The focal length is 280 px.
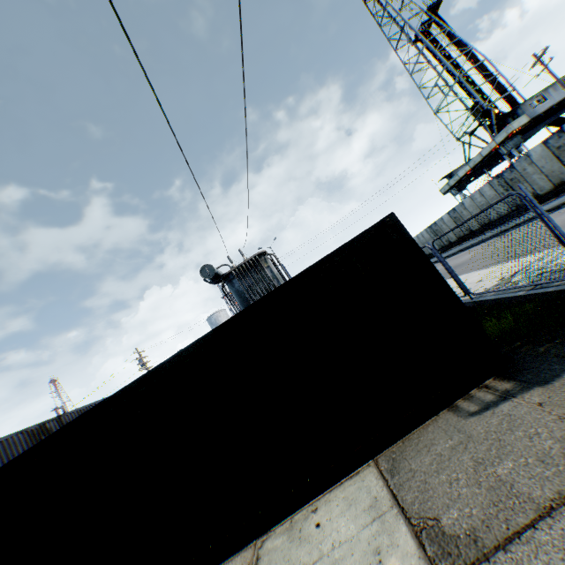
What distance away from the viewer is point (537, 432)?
297 cm

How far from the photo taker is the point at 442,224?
29516 millimetres

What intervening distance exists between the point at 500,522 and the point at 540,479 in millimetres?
540

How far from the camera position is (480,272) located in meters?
11.5

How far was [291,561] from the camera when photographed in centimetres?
339

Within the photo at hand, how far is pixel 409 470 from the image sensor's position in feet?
11.8

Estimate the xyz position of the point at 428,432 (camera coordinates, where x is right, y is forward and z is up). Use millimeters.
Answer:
(2101, 4062, -2152)

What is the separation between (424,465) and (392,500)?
0.58 metres

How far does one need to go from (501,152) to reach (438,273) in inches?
1338

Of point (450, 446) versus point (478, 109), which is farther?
point (478, 109)

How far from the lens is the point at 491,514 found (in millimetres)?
2484

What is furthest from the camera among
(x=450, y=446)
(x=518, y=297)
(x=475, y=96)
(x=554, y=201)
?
(x=475, y=96)

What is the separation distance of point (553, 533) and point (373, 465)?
2290mm

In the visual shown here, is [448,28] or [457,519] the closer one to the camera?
[457,519]

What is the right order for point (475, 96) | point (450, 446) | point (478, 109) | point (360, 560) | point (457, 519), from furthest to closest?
point (478, 109) → point (475, 96) → point (450, 446) → point (360, 560) → point (457, 519)

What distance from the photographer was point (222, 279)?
15.0m

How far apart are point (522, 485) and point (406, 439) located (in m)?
1.77

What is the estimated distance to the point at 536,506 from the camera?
7.63ft

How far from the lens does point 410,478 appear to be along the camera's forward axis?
3463mm

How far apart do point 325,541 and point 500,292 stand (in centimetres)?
752

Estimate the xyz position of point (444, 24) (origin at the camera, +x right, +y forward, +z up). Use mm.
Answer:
(19784, 34500, 31535)

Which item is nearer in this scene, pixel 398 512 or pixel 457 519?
pixel 457 519

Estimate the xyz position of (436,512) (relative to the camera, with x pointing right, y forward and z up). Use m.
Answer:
(1.54, 2.82, -2.30)
